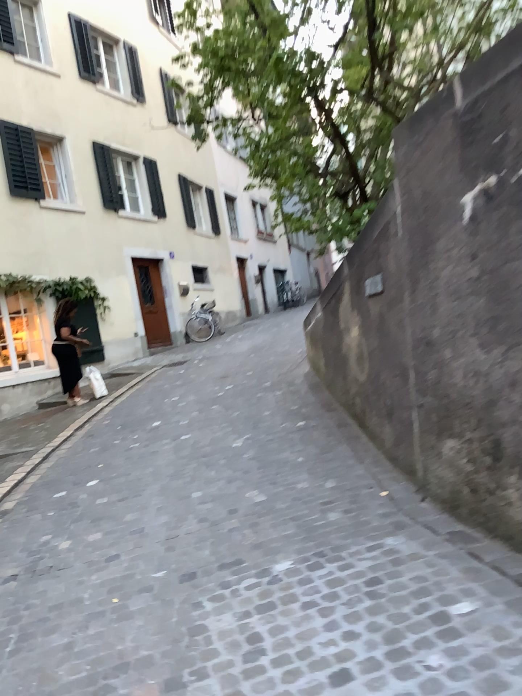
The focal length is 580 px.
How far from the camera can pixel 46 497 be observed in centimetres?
489

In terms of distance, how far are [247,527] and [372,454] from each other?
1282mm

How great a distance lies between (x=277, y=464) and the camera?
4441 millimetres

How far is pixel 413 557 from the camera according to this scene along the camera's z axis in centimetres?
268

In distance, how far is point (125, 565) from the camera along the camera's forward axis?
3.23m

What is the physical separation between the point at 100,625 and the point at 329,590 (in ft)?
3.47

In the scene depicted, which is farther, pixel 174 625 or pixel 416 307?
pixel 416 307

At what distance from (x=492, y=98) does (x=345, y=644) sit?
7.46 feet

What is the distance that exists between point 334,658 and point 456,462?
124 cm

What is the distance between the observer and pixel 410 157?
3146 mm

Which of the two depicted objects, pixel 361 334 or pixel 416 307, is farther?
pixel 361 334

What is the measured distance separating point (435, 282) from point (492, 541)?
129cm

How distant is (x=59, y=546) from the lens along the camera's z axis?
374cm

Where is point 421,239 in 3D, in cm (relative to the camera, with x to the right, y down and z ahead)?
(88, -55, 314)

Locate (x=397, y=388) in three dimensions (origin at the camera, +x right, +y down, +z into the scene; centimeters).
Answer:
(88, 31, 371)

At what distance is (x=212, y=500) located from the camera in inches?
156

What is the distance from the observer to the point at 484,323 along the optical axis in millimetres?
2654

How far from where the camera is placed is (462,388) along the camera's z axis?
2.86m

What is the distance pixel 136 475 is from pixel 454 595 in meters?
3.16

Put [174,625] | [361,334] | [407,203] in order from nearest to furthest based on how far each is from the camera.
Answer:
1. [174,625]
2. [407,203]
3. [361,334]

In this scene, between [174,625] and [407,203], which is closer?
[174,625]

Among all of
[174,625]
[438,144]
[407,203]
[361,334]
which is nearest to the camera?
[174,625]

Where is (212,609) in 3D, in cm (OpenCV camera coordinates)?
(-21, 120, 258)
